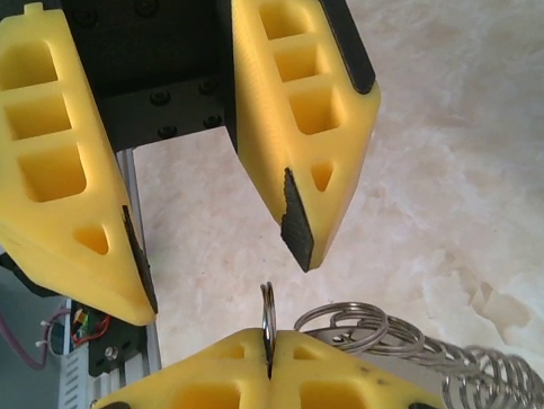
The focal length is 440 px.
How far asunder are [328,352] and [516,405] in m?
0.252

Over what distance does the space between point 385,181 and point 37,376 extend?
44.6cm

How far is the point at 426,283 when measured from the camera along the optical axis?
1.125 ft

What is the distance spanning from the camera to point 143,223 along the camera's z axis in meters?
0.582

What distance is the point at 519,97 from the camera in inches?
15.55

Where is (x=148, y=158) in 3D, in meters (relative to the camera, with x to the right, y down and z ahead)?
(-0.191, -0.071, 0.679)

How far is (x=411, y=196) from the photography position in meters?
0.394

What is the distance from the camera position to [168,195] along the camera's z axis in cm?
58.9

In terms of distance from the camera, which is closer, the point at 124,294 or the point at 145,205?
the point at 124,294

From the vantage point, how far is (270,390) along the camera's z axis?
2.69 inches

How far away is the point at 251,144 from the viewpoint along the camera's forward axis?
12.1cm

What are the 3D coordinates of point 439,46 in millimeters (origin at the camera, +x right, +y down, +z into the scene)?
(188, -176, 488)

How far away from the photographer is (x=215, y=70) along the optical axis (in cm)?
14.2

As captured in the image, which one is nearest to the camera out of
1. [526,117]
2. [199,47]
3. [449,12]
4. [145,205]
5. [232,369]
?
[232,369]

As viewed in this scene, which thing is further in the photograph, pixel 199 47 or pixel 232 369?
pixel 199 47

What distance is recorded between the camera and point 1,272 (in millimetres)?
662

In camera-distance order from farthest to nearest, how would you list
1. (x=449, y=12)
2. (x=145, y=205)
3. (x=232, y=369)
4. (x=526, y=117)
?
(x=145, y=205)
(x=449, y=12)
(x=526, y=117)
(x=232, y=369)

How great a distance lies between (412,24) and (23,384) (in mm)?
633

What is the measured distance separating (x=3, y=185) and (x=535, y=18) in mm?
514

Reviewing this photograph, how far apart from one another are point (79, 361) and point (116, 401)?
48.8 centimetres

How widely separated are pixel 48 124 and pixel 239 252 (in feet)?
1.243

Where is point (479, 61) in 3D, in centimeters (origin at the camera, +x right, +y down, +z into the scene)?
(21.1, -14.6, 44.5)
